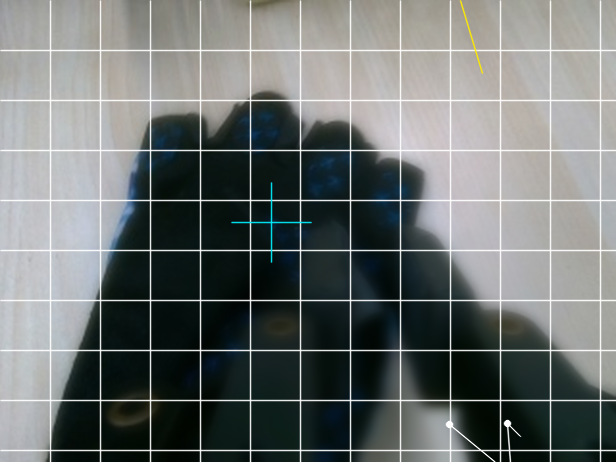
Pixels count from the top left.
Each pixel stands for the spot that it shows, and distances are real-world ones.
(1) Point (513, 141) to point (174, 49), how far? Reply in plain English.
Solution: Going straight from point (513, 141) to point (174, 49) covers 12.6 centimetres.
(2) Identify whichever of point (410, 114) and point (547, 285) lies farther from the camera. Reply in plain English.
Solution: Between point (410, 114) and point (547, 285), the more distant from the lens is point (410, 114).
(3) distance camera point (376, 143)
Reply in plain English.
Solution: The distance between the lens and point (376, 143) is 13.9 centimetres.
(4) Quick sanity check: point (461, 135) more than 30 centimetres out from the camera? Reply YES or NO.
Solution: NO
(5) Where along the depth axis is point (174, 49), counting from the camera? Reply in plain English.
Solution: Along the camera's viewing axis, point (174, 49) is 15.7 centimetres out.
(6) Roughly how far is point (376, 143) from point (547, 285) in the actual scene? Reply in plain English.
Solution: Taking depth into account, point (376, 143) and point (547, 285) are 6.9 centimetres apart.
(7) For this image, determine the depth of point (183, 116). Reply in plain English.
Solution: Point (183, 116) appears at a camera distance of 13.6 centimetres.
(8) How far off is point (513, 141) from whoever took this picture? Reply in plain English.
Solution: Point (513, 141) is at a depth of 13.6 centimetres.
